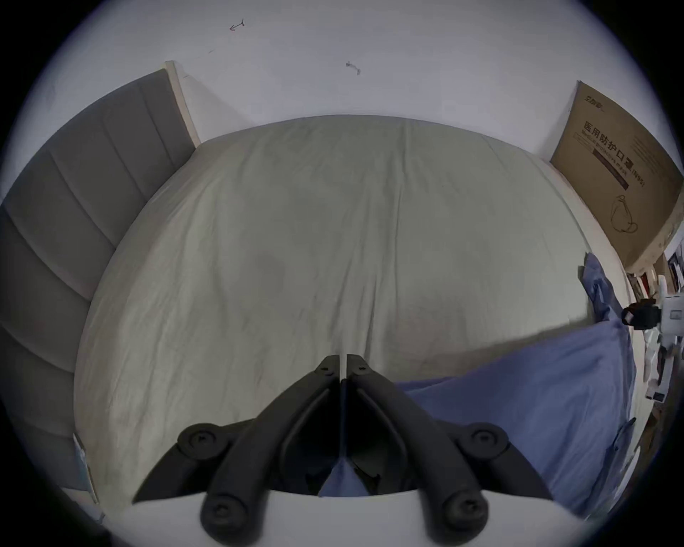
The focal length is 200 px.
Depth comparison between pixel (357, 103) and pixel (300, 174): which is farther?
pixel (357, 103)

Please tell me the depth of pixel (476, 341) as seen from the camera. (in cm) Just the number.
16.3

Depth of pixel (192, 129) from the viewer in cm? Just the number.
47.5

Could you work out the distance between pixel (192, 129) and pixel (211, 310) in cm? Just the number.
75.6

